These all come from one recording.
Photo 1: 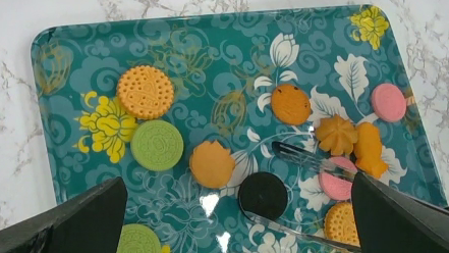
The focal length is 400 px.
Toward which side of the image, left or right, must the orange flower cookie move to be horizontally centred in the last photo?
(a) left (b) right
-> a
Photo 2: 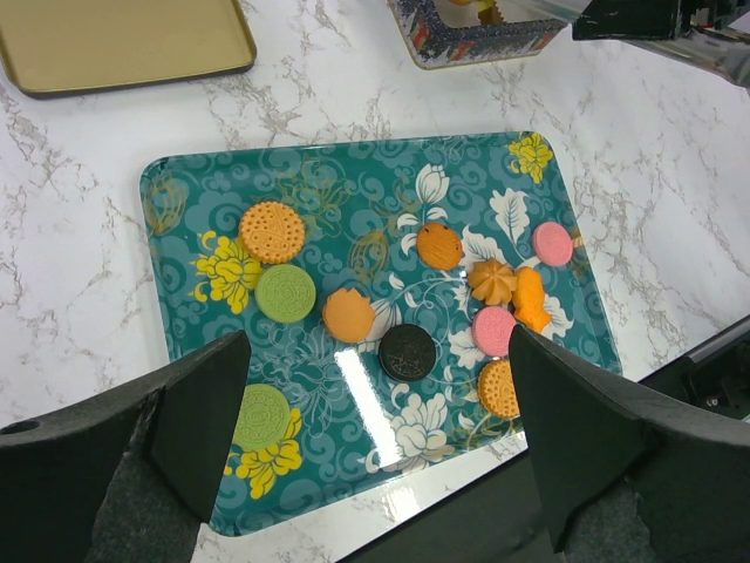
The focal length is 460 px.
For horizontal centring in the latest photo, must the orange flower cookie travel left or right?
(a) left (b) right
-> a
